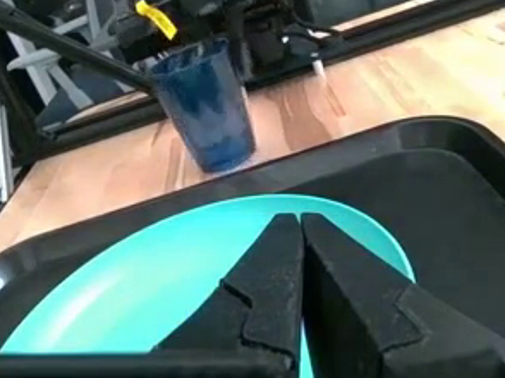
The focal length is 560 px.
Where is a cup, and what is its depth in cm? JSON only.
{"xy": [205, 103], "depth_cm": 50.9}
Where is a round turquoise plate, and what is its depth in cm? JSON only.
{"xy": [121, 286], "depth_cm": 39.2}
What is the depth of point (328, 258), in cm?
8.3
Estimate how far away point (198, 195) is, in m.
0.484
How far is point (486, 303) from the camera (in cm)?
30.0
